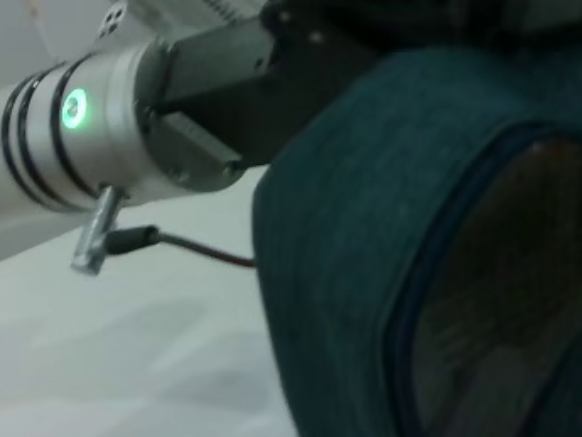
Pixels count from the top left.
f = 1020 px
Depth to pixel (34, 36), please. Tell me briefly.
Estimated at 124.6 centimetres.
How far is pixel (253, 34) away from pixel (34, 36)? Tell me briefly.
Around 103.1 centimetres, point to point.
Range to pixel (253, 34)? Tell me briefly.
About 27.7 centimetres.
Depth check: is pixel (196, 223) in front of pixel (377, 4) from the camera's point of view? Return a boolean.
False
